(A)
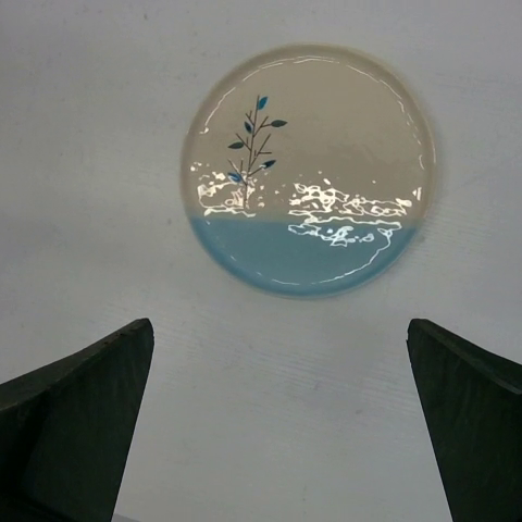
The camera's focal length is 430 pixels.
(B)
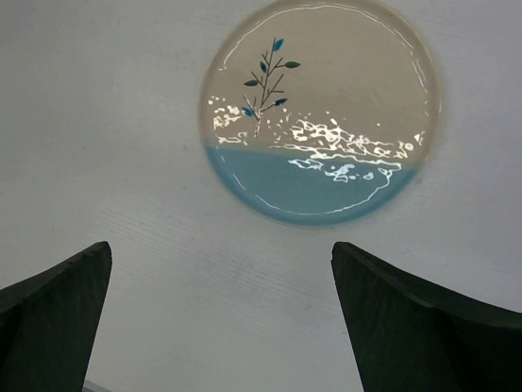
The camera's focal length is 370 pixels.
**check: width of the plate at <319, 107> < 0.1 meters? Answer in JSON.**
{"result": false}

